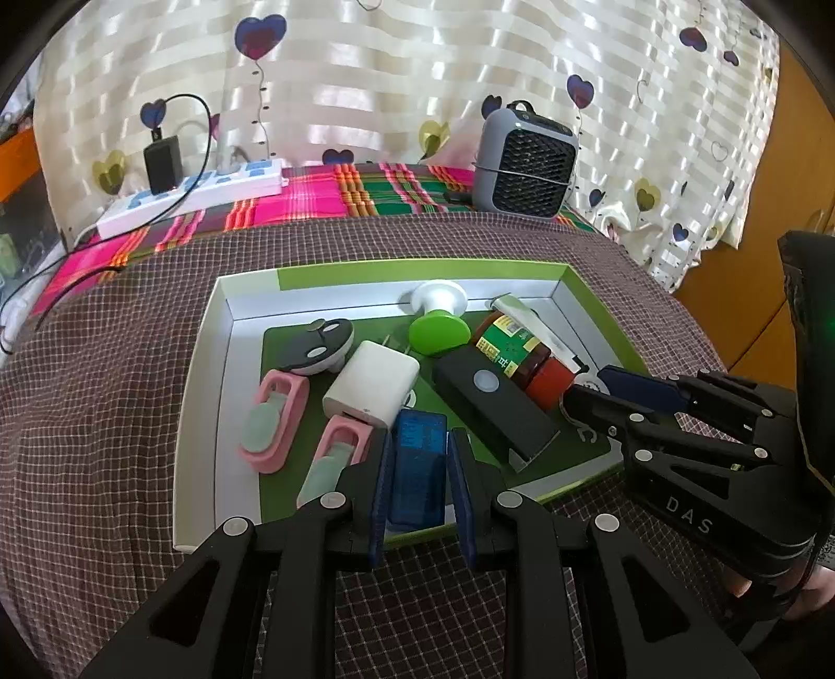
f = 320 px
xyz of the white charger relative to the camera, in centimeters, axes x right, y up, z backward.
(-1.9, -1.4, -13.9)
